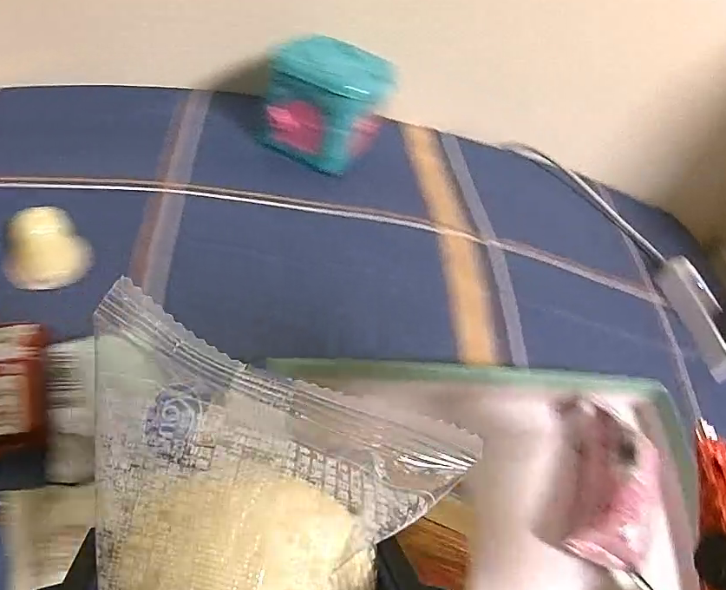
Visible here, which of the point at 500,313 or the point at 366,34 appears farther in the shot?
the point at 366,34

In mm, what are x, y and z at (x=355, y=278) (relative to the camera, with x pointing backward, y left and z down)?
(-345, 5, -10)

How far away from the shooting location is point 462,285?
1.228 ft

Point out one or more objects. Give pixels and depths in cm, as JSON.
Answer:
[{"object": "white tray", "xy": [664, 399], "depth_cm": 34.3}, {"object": "round pale bun", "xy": [239, 581], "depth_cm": 8.1}]

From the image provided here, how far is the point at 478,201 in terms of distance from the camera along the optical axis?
0.45 metres

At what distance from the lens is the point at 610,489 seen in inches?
10.55

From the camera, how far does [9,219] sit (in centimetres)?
29.5

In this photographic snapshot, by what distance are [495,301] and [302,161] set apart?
0.589 ft

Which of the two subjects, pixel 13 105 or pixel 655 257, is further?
pixel 655 257

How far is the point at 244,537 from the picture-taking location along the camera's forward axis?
0.09m

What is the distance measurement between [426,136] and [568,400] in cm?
28.7

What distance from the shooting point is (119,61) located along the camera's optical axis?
416mm

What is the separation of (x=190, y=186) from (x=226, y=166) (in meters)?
0.04

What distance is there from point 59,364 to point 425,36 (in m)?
0.41

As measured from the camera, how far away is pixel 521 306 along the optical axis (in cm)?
38.2

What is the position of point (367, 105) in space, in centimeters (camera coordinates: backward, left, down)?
(-37.5, -0.9, -13.9)

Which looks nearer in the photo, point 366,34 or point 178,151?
point 178,151

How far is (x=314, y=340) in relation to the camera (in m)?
0.30
